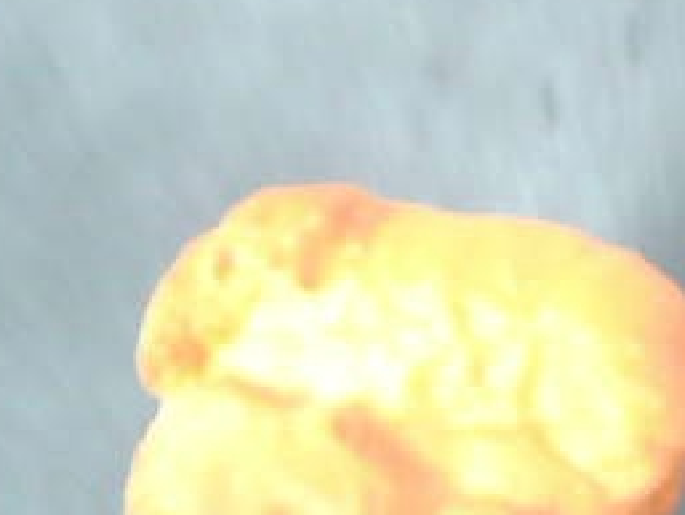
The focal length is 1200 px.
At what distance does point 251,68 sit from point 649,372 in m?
0.188

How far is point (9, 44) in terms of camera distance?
0.288 metres

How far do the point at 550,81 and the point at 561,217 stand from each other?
3.1 cm

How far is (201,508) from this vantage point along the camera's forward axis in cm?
9.3

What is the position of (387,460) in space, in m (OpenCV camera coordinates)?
(0.003, 0.016, 0.091)

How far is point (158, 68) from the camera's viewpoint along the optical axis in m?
0.275

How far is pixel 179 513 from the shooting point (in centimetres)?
9.5

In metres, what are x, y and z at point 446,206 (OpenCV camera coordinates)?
(0.021, -0.010, 0.244)

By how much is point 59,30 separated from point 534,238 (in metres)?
0.207

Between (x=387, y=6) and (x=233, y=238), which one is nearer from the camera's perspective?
(x=233, y=238)

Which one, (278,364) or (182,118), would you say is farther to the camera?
(182,118)

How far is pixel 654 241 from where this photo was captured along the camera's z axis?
231mm

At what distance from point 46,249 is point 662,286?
188 millimetres

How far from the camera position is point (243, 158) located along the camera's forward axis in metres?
0.261

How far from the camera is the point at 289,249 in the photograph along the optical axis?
0.101m

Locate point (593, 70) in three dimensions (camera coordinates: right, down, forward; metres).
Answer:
(0.051, -0.038, 0.247)

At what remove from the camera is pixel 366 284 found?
9.9cm

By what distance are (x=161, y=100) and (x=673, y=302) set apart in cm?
18.9

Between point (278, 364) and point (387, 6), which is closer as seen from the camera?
point (278, 364)

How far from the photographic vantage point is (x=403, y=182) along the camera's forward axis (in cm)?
24.9

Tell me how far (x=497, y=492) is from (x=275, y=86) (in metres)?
0.185
